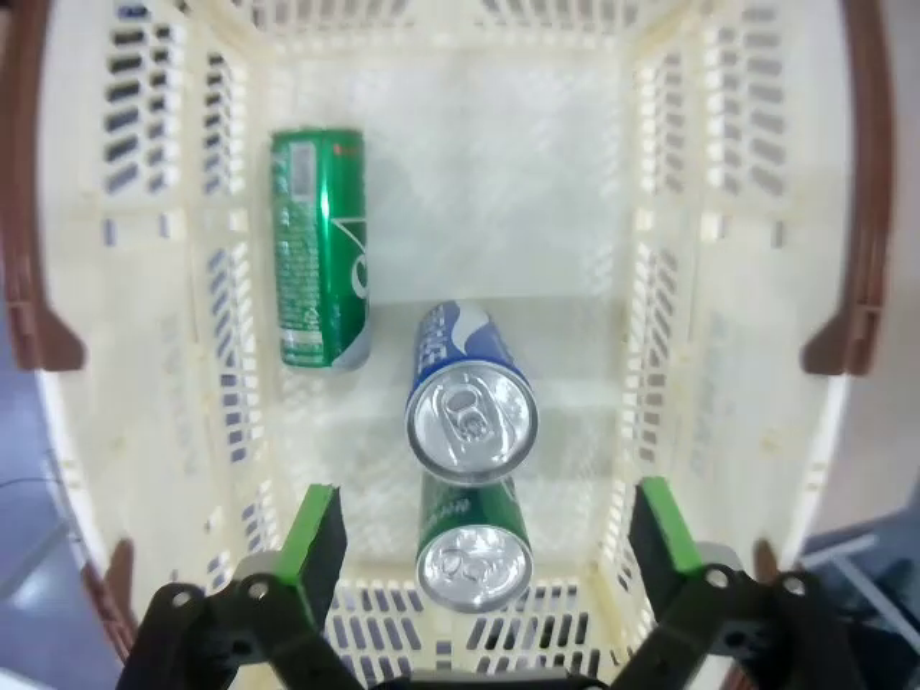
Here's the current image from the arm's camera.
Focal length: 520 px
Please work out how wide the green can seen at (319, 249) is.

Looks like 4.8 cm.

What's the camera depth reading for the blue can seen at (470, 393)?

I'd estimate 19.1 cm.

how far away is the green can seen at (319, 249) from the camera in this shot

I'd say 25.3 cm.

